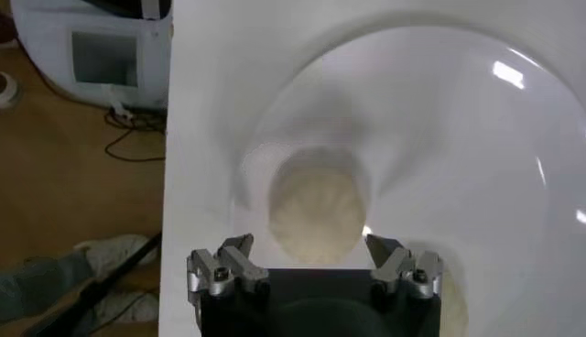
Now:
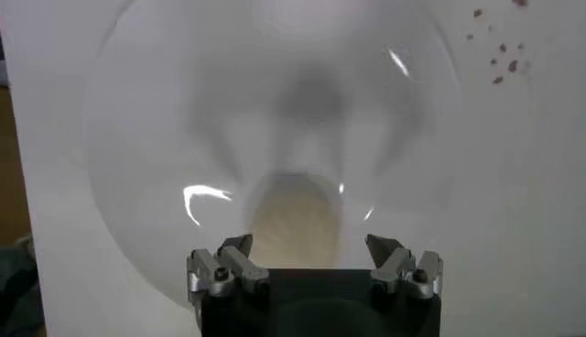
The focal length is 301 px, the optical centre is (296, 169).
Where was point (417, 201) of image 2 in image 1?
[544, 284]
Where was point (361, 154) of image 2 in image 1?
[488, 230]
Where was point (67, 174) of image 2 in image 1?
[201, 219]
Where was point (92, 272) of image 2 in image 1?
hidden
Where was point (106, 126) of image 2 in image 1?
[252, 181]
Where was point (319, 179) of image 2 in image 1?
[442, 250]
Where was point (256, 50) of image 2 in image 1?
[399, 121]
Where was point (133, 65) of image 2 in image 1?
[286, 127]
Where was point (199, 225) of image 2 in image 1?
hidden
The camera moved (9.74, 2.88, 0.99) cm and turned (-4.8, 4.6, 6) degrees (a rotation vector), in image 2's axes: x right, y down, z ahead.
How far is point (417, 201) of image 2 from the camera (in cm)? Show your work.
Match in image 1: (544, 284)
Lens distortion: small
Without the rotation = (544, 284) rotated by (4.8, -4.6, -6) degrees = (509, 227)
Parallax in x = 509 - 417 = 92 px
Pixels from centre = 509 - 296 = 213 px
Depth = (focal length * move right - pixels from centre * move ahead) / parallax = (301 * 9.74 - 213 * 0.99) / 92 = (2931.74 - 210.87) / 92 = 2720.87 / 92 = 29.6 cm
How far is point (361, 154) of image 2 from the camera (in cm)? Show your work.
Match in image 1: (488, 230)
Lens distortion: small
Without the rotation = (488, 230) rotated by (4.8, -4.6, -6) degrees = (458, 184)
Parallax in x = 458 - 361 = 97 px
Pixels from centre = 458 - 296 = 162 px
Depth = (focal length * move right - pixels from centre * move ahead) / parallax = (301 * 9.74 - 162 * 0.99) / 97 = (2931.74 - 160.38) / 97 = 2771.36 / 97 = 28.6 cm
